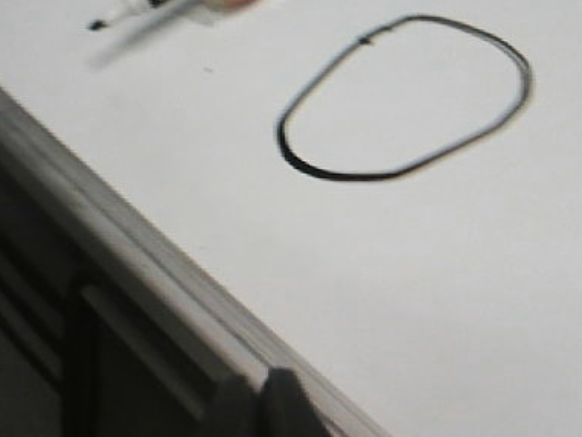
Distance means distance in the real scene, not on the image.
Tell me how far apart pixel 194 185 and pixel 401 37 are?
0.106 meters

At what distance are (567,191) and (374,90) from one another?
0.285ft

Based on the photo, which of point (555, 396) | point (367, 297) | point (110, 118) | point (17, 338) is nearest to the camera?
point (555, 396)

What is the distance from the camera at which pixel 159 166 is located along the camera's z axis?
0.322m

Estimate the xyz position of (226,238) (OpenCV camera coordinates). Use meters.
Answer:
(-0.026, 0.008, 0.293)

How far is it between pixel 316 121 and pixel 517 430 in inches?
5.60

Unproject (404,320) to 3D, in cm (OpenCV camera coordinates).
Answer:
(3.9, 3.5, 25.6)

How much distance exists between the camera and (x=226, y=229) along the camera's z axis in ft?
0.969

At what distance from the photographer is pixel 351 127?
299 millimetres

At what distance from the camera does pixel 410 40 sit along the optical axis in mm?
310

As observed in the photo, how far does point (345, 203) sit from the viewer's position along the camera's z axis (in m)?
0.284

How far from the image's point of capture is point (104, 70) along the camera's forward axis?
1.190 feet

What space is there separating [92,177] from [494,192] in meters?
0.172

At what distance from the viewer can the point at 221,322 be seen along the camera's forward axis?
0.887ft

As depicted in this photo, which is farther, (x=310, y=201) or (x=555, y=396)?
(x=310, y=201)

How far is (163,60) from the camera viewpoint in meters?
0.353

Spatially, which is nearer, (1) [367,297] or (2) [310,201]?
(1) [367,297]

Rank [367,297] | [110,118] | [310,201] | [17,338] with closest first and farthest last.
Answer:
1. [367,297]
2. [310,201]
3. [110,118]
4. [17,338]

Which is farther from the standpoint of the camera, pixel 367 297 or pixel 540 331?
pixel 367 297

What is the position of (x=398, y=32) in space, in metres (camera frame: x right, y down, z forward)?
(0.045, -0.077, 0.313)

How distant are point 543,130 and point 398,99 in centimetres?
5.7

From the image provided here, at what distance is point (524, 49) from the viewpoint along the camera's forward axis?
289 millimetres
